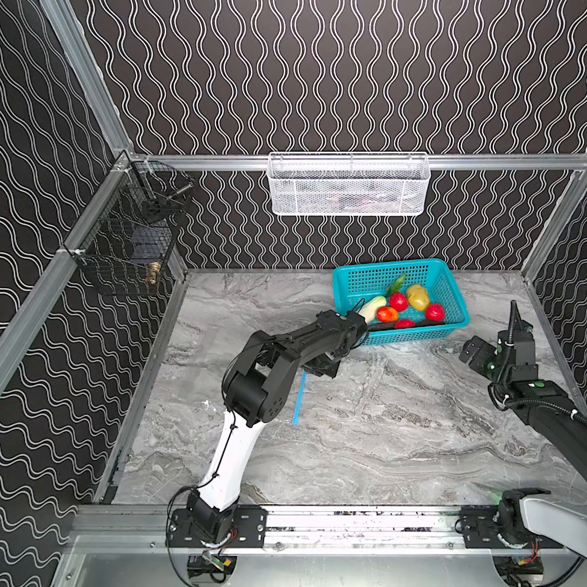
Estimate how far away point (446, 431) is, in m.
0.894
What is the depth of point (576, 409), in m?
0.540
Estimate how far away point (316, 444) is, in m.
0.875
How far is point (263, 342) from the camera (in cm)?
60.0
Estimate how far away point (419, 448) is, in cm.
86.7
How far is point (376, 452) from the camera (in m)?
0.864
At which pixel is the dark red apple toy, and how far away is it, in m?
(399, 302), 1.083 m
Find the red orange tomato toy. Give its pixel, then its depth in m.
(385, 314), 1.049 m
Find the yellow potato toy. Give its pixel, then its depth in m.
(417, 297), 1.103 m
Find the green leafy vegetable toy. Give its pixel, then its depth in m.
(395, 288), 1.116 m
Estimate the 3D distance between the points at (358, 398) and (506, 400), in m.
0.398
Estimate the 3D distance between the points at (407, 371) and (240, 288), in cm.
59.1
